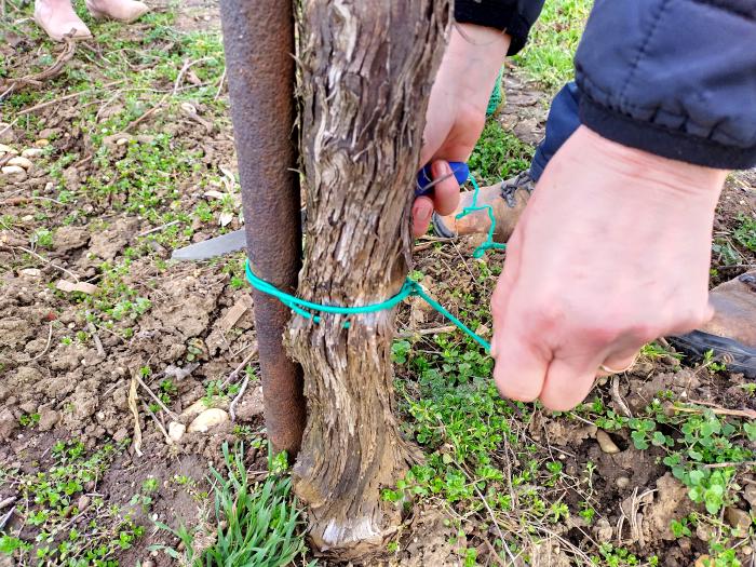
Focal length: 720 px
Question: Estimate the distance from the camera to the blue plastic grip. Give it in centimeters. A rough figure will do. Leave out the unit.
Answer: 55

Question: distance camera the surface at x=291, y=203
Give it in centimeters. A rough figure will do. Leave out the unit.
Answer: 45

Question: From where this photo was taken, how far away is the surface at x=675, y=153? Give it in centimeters. A rough figure will do. Leave out the unit.
Answer: 35

Question: For this image, determine the depth of the surface at x=339, y=342. Give it in centimeters. A rough figure will do. Leave out the unit.
Answer: 47

Question: At what distance from the camera does the surface at x=381, y=258 appear? Give it in centimeters. A rough figure will do. Leave out the unit.
Answer: 44

Question: how far away is the blue plastic grip at x=429, y=176 from the surface at x=675, y=153
Give it in centimeters. A rough figure will do. Leave out the unit.
Answer: 23

